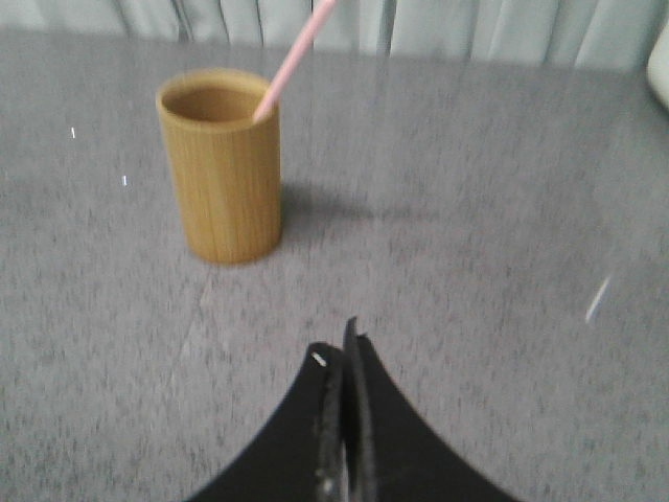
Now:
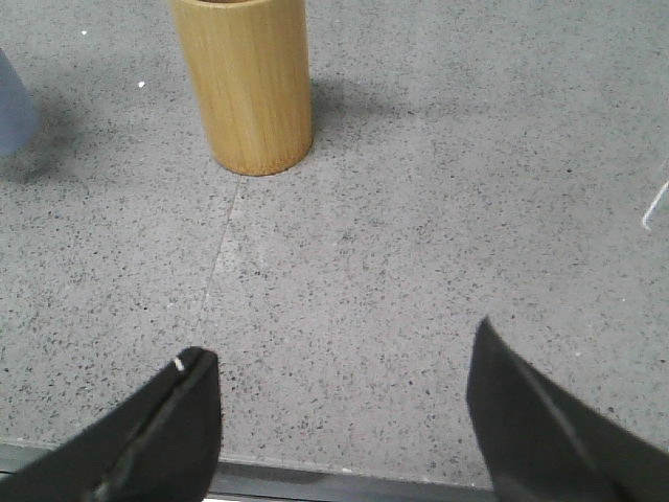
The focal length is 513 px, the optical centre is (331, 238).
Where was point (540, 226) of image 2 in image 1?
[483, 320]
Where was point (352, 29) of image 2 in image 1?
[320, 143]
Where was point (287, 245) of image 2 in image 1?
[253, 331]
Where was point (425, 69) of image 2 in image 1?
[383, 180]
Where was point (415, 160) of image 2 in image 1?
[373, 257]
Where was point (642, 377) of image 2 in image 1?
[575, 461]
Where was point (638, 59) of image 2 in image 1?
[564, 180]
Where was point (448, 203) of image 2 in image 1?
[402, 297]
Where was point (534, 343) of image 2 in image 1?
[478, 428]
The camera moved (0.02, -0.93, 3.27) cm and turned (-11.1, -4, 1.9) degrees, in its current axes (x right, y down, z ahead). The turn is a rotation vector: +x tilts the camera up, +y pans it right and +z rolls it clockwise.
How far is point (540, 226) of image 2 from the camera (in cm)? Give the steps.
Match in image 1: (483, 320)
Lens distortion: small
Without the rotation = (483, 320) rotated by (11.1, 4, -1.9) degrees = (522, 215)
Parallax in x = 522 - 540 = -18 px
Pixels from centre = 522 - 331 = 191 px
Depth = (focal length * move right - pixels from centre * move ahead) / parallax = (513 * 0.02 - 191 * 3.27) / (-18) = (10.26 - 624.57) / (-18) = -614.31 / (-18) = 34.1 cm
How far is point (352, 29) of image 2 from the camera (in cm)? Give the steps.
Match in image 1: (320, 143)
Lens distortion: small
Without the rotation = (320, 143) rotated by (11.1, 4, -1.9) degrees = (351, 35)
Parallax in y = 35 - 29 = 6 px, too small to triangulate
Depth ~ 49.0 cm
